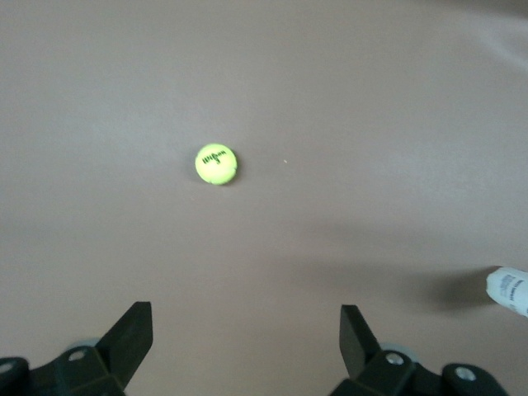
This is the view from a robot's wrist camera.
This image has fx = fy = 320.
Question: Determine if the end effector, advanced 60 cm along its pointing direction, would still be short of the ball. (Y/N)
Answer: N.

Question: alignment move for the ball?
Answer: Left by 7.3 cm, up by 9.2 cm.

